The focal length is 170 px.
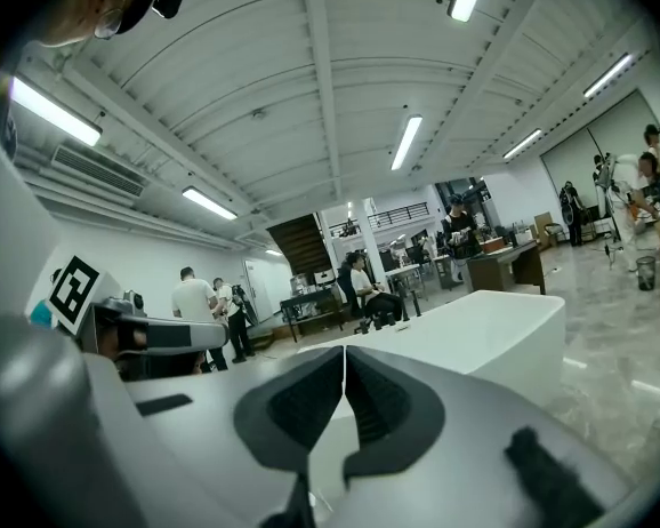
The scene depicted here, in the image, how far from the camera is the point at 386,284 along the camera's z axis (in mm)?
3629

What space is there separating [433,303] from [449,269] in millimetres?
1008

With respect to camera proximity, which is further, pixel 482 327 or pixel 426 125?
pixel 426 125

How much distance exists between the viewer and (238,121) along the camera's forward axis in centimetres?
150.1

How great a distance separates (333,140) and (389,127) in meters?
0.940

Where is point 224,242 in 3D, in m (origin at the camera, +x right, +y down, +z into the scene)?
(-2.652, -0.520, 3.996)

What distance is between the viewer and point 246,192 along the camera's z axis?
9.689ft

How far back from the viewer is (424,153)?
9.351ft

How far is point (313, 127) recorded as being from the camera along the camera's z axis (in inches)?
75.57

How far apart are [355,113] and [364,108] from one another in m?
0.139

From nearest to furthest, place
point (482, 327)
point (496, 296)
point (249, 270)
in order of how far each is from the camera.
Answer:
point (482, 327)
point (496, 296)
point (249, 270)

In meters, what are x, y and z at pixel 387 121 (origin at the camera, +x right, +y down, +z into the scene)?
(0.799, -2.072, 1.988)

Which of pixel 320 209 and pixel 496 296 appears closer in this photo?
pixel 496 296

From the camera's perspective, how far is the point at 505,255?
1216mm

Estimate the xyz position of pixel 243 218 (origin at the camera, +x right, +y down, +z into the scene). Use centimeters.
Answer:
(-208.1, -107.3, 388.8)

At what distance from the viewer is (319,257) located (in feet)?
17.967

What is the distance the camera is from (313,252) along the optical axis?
530.2cm

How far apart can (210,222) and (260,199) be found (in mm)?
1349

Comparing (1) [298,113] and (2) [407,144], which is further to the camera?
(2) [407,144]

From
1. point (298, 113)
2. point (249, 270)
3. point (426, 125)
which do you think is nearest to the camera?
point (298, 113)

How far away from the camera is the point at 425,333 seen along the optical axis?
87.7 cm

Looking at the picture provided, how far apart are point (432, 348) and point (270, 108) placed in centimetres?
252.6

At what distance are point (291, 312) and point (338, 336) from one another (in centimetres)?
153.4
